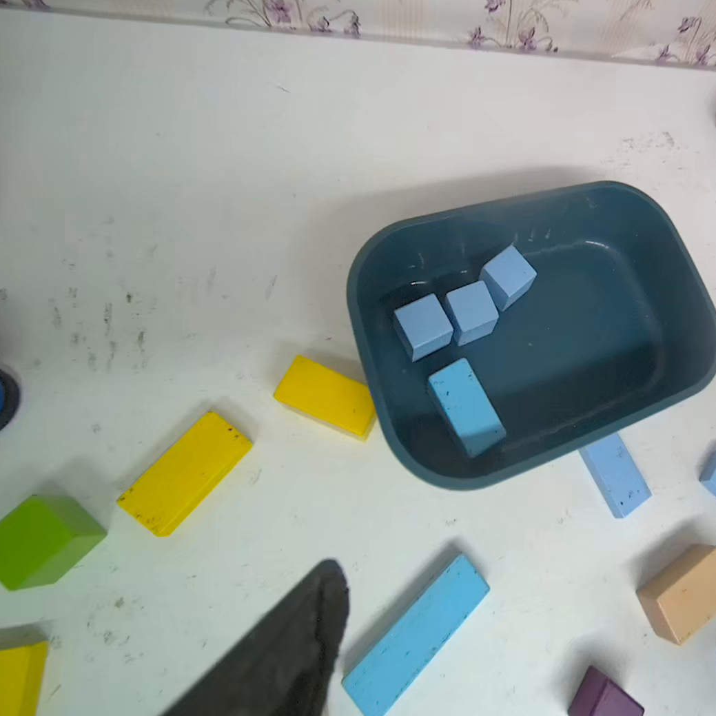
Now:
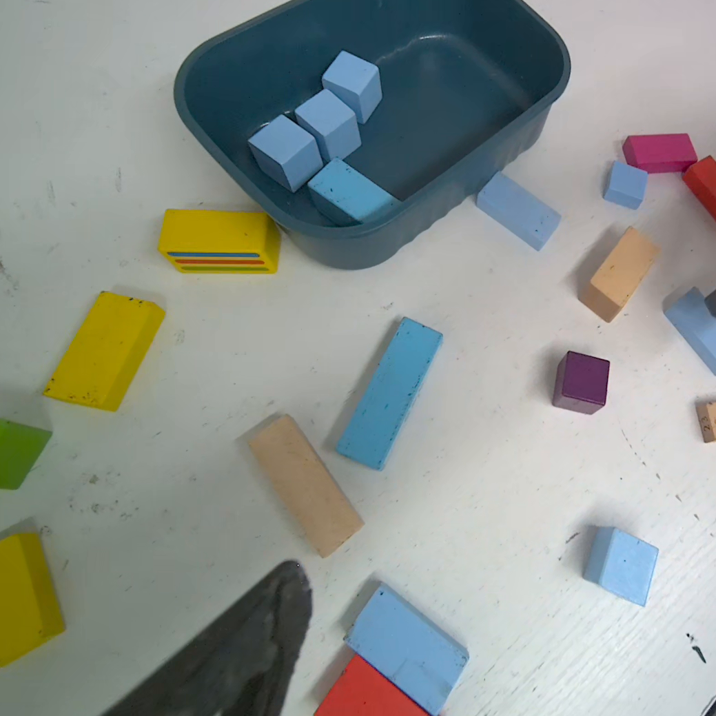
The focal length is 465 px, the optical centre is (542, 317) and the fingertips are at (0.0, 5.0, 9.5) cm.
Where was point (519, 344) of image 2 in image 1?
[559, 622]
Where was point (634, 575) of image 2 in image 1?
out of view
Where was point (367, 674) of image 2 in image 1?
out of view
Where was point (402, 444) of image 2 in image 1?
[405, 704]
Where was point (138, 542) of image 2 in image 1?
[126, 696]
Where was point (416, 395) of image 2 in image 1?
[439, 652]
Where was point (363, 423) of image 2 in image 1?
[378, 663]
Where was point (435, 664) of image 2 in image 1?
out of view
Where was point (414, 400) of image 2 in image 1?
[435, 657]
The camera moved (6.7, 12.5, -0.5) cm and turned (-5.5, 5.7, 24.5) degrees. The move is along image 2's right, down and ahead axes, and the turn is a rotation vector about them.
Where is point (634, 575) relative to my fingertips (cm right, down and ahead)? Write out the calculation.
Same point in image 1: out of view, so can't triangulate
Depth by eye: about 26.1 cm
Right of the camera: about 5.2 cm
Down from the camera: about 13.5 cm
From the fingertips = (right, down, depth) - fingertips = (5.2, 13.5, 26.1) - (0.0, 5.0, 9.5) = (5.2, 8.5, 16.6) cm
Would closing now pinch that exact spot? no
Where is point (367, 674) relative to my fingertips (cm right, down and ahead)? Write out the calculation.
Same point in image 1: out of view, so can't triangulate
Depth by eye: about 23.3 cm
Right of the camera: about -8.8 cm
Down from the camera: about 16.8 cm
From the fingertips = (right, down, depth) - fingertips = (-8.8, 16.8, 23.3) - (0.0, 5.0, 9.5) = (-8.8, 11.8, 13.8) cm
Would closing now pinch that exact spot? no
